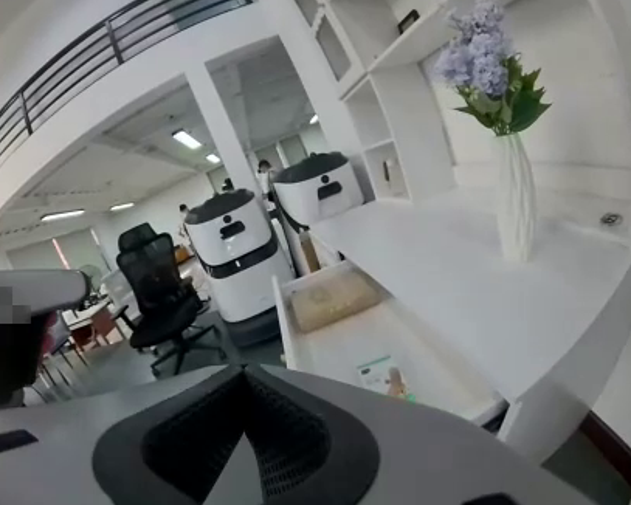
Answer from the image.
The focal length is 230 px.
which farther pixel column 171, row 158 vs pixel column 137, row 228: pixel column 171, row 158
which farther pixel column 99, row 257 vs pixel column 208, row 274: pixel column 99, row 257
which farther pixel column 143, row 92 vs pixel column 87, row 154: pixel column 87, row 154
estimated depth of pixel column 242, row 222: 1.41 metres
